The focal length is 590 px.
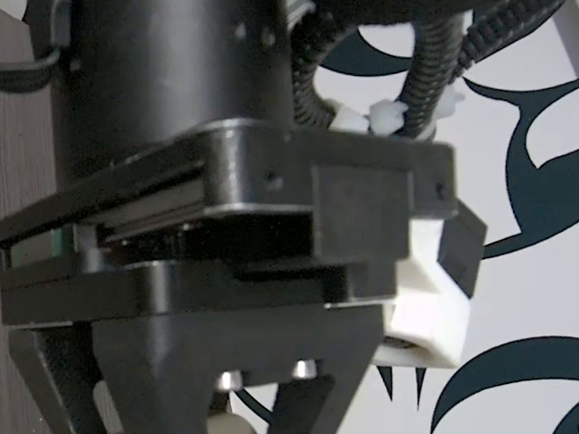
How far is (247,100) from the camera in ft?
0.435

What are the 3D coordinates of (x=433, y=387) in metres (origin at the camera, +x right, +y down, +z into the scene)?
(0.131, 0.159, 0.643)

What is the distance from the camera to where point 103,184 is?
0.114 metres

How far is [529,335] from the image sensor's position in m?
0.628

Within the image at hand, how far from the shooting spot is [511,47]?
2.342 feet

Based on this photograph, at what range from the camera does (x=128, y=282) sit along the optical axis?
0.106 metres

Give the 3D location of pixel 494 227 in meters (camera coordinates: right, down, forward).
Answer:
(0.174, 0.017, 0.669)

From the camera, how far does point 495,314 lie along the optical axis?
64.3 cm

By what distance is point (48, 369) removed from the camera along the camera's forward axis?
0.450 ft

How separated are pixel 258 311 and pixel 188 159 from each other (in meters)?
0.036

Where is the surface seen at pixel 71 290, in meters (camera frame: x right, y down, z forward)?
(-0.044, 0.013, 0.119)

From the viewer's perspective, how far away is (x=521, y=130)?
0.686m

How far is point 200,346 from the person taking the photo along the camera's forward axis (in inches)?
4.38

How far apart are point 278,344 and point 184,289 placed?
0.028m
